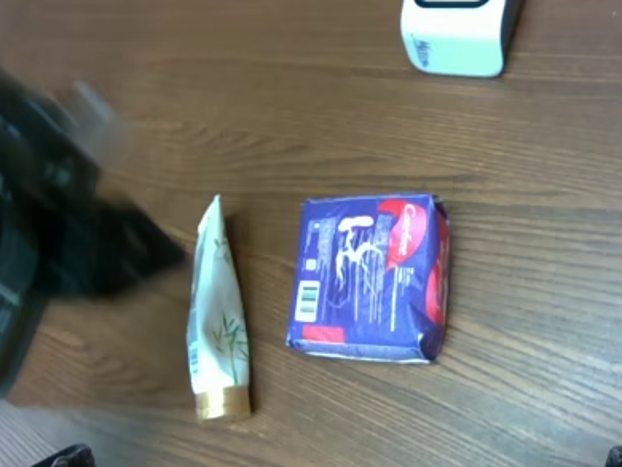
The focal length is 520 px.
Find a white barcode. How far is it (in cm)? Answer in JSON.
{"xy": [307, 305], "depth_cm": 42.3}
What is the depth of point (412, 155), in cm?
47.9
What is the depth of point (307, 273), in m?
0.431
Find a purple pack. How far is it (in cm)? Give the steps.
Location: (373, 246)
Opposite edges: (364, 359), (375, 197)
Size in the image = sqrt((375 - 364)**2 + (359 - 197)**2) = 162 px
True size ~ 13.0 cm
Depth = focal length * true size / size in the image = 520 * 13.0 / 162 = 41.7 cm
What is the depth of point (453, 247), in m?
0.440
